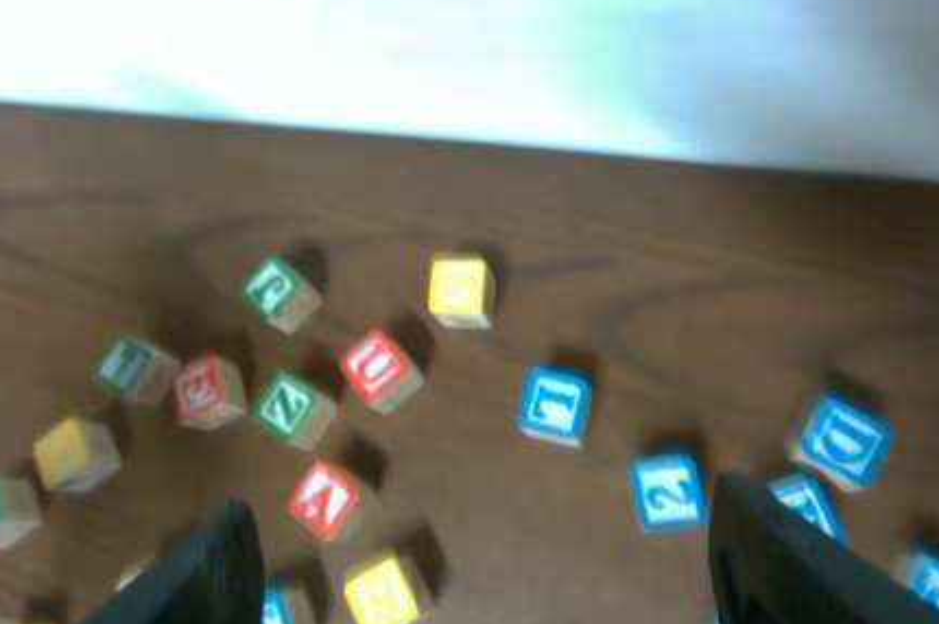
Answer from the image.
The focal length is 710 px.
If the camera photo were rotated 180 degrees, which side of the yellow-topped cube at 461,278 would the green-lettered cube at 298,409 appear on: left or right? right
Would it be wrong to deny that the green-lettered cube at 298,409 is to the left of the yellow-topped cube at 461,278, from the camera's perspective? yes
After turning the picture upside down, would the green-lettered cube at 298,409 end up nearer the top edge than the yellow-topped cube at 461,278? yes
